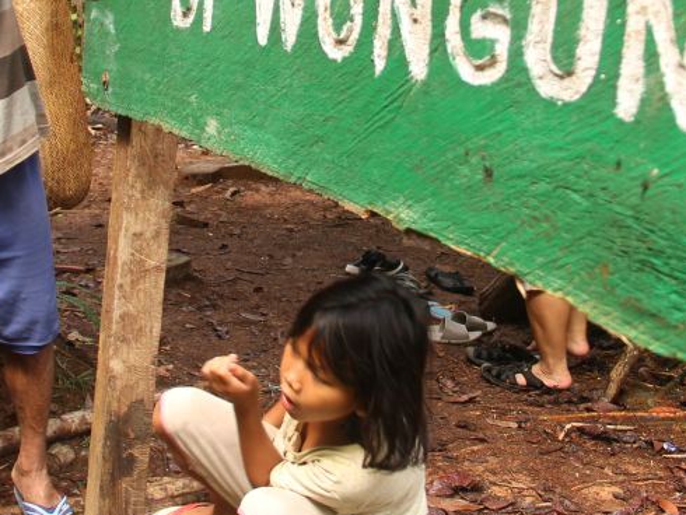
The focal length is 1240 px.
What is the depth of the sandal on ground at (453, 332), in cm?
513.7
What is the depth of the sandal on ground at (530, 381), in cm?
475.4
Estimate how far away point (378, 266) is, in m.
5.832
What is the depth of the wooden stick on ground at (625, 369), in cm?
456.6
